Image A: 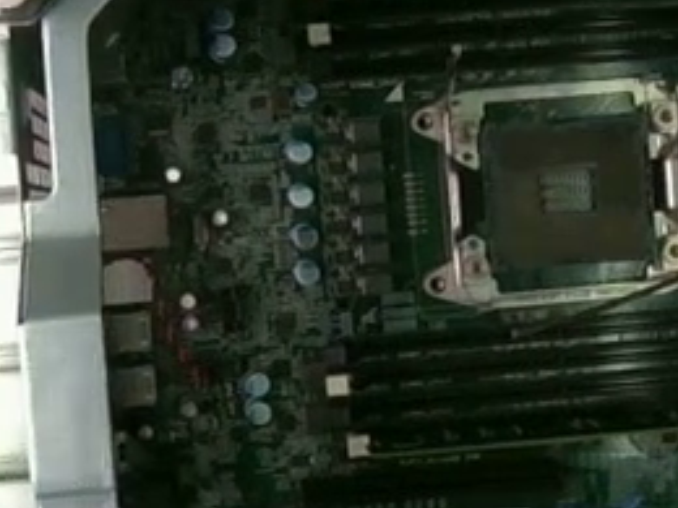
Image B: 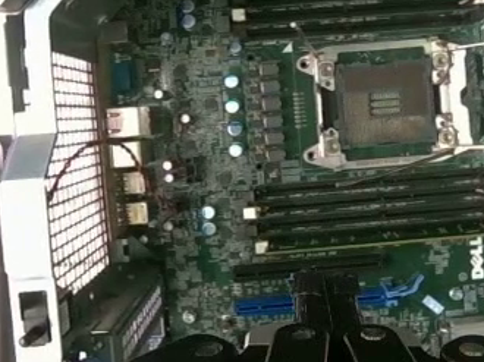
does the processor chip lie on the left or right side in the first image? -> right
